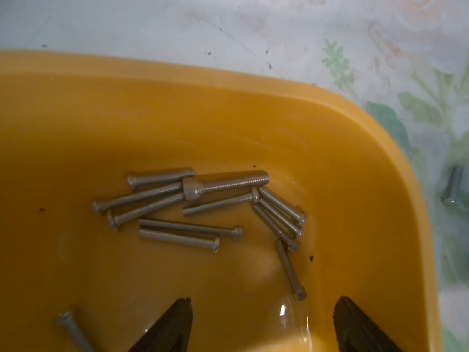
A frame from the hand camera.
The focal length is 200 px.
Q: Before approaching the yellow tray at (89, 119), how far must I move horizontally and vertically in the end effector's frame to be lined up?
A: left: 6.2 cm, then up: 7.7 cm
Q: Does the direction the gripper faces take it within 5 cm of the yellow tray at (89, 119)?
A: nope
